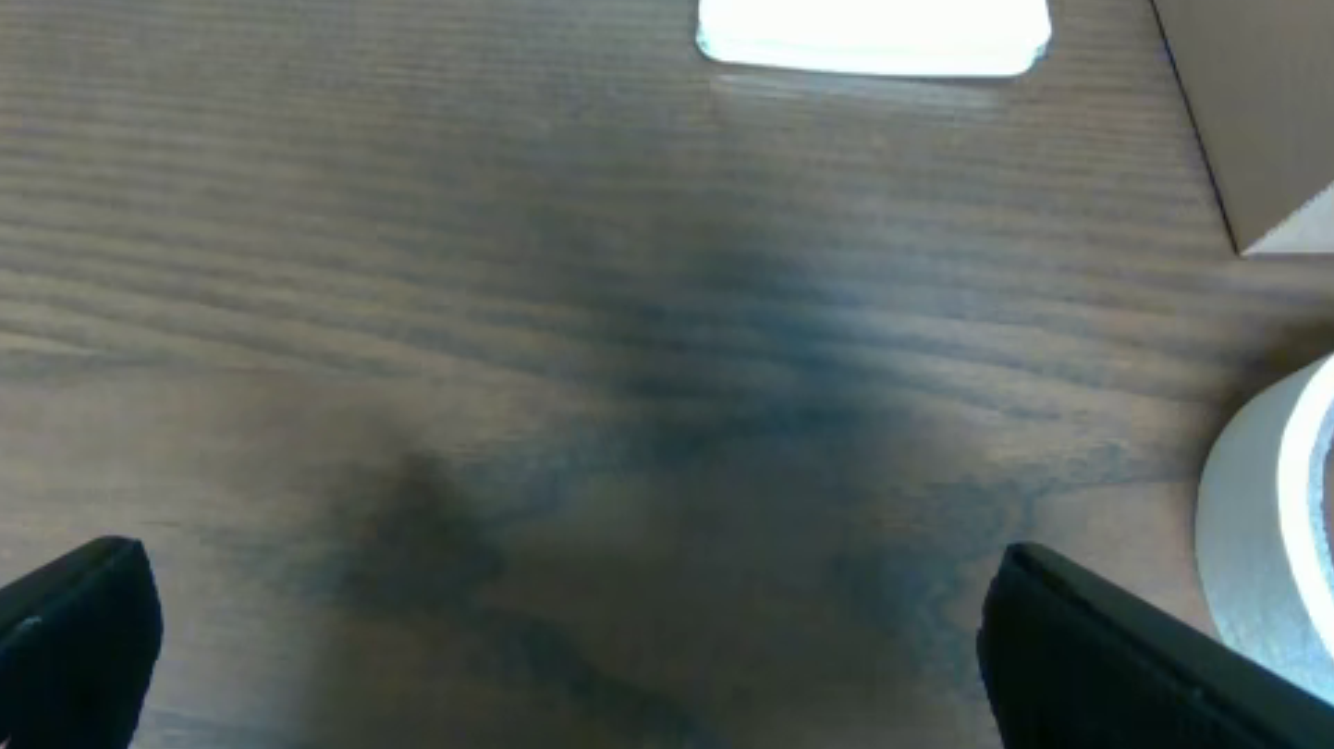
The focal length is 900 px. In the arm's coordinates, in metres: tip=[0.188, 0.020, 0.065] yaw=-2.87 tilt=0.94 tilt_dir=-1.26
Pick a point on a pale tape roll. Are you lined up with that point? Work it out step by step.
Pale tape roll: at (1271, 589)
Going straight down, the gripper lands at: (579, 656)
Error right in the image ≈ 0.111 m
Error up in the image ≈ 0.008 m
Image right, in the arm's axes = (cos(yaw), sin(yaw)) = (cos(-2.87), sin(-2.87)) = (-0.963, -0.268)
Image up, in the arm's axes = (-sin(yaw), cos(yaw)) = (0.268, -0.963)
Move = error right * image right + error up * image up = 0.111 * (-0.963, -0.268) + 0.008 * (0.268, -0.963) = (-0.105, -0.037) m
Target = tip + move = (0.188, 0.020) + (-0.105, -0.037) = (0.083, -0.017) m
Length of the move = sqrt((-0.105)^2 + (-0.037)^2) = 0.111 m
Lined up (within 0.02 m)? 0.111 >= 0.02, so no
